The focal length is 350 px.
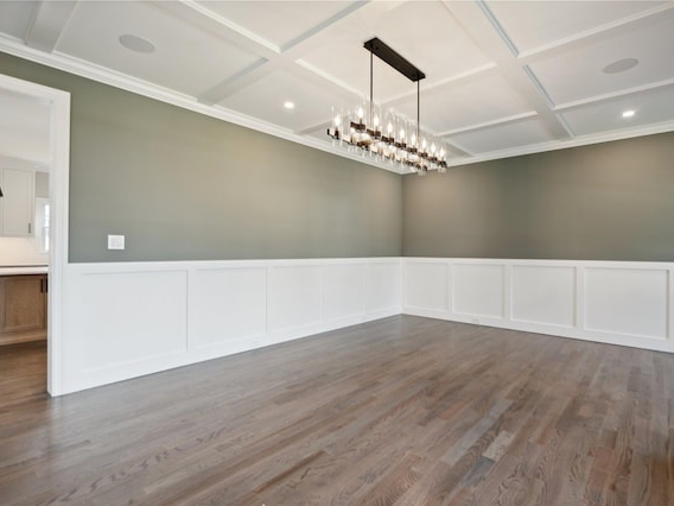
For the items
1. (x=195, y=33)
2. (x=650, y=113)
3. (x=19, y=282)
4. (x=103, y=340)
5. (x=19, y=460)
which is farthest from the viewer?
(x=19, y=282)

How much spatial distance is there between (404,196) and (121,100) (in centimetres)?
489

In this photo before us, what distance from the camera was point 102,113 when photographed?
3334mm

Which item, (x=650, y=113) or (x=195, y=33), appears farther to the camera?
(x=650, y=113)

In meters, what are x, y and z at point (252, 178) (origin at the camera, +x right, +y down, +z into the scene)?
(-1.08, -0.95, 4.49)

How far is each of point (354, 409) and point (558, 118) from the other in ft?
13.3

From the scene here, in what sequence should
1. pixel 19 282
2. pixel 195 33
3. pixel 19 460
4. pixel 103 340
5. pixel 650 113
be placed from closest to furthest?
1. pixel 19 460
2. pixel 195 33
3. pixel 103 340
4. pixel 650 113
5. pixel 19 282

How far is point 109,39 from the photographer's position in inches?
110

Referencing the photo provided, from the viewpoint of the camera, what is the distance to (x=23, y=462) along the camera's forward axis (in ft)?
6.92

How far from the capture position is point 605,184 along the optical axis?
475cm

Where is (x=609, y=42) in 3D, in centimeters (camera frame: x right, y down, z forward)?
(214, -165, 265)

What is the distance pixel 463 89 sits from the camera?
3.48 m

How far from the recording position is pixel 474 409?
2.74 meters

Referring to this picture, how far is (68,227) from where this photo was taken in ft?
10.3

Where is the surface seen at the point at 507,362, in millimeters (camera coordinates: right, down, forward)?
(1935, 1244, 3858)

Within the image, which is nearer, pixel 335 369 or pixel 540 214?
pixel 335 369

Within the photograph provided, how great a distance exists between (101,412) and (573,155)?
6372 mm

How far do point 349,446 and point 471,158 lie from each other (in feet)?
17.0

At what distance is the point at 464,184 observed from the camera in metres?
6.07

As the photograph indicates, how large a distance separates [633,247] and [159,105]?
6.11m

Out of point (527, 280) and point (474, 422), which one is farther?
point (527, 280)

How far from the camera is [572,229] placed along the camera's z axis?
5.02 metres

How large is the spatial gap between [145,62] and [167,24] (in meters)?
0.69
